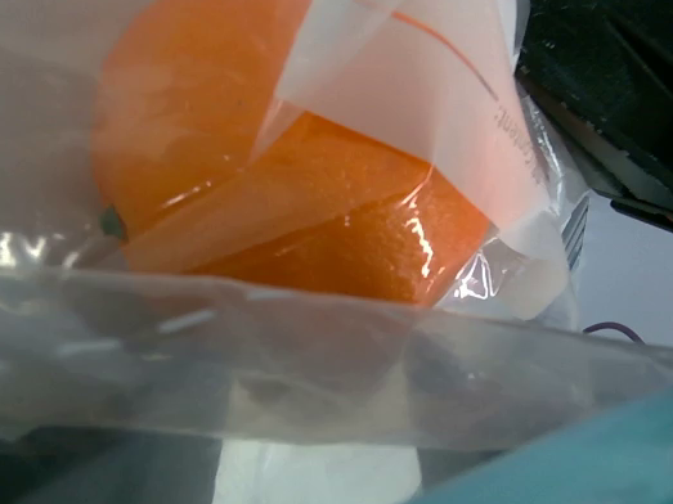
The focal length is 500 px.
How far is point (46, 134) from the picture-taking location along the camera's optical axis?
0.09 meters

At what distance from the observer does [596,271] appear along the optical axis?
68.0 cm

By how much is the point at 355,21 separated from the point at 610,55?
0.245 feet

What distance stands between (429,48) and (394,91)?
11 millimetres

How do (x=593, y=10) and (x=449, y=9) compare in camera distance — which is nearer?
(x=449, y=9)

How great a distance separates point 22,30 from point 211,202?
46 millimetres

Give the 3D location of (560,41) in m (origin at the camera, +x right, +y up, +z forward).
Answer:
(0.055, 0.052, 0.126)

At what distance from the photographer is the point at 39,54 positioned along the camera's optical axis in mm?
92

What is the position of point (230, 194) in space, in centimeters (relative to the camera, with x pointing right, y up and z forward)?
(-1.8, 1.0, 8.8)

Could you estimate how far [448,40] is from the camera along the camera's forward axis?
0.10 meters

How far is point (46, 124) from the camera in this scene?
0.09m

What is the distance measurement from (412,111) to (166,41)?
45 millimetres

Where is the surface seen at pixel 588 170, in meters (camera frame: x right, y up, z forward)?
(0.077, 0.025, 0.154)

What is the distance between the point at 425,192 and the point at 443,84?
2.1cm

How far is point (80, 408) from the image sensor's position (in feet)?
0.27

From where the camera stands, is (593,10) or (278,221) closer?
(278,221)

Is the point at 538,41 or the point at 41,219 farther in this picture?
the point at 538,41

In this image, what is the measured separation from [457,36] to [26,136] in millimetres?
83

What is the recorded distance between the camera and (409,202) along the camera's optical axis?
94mm

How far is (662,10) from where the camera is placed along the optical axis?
0.412ft

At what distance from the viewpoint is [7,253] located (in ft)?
0.30
